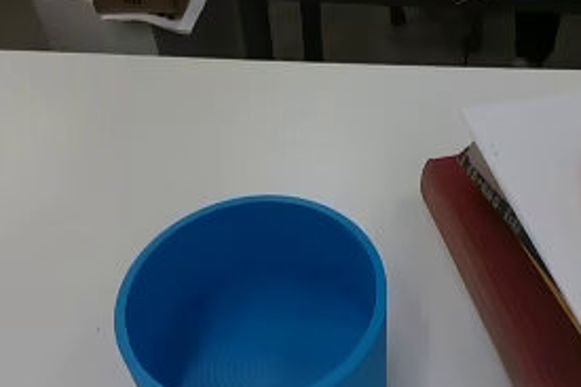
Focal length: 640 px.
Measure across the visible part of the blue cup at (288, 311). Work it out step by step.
Real span ≈ 16.2 cm
Edges: (115, 311), (387, 311)
Apparent span = 387 - 115 = 272 px
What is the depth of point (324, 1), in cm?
125.3
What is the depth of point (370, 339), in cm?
36.3
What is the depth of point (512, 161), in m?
0.467
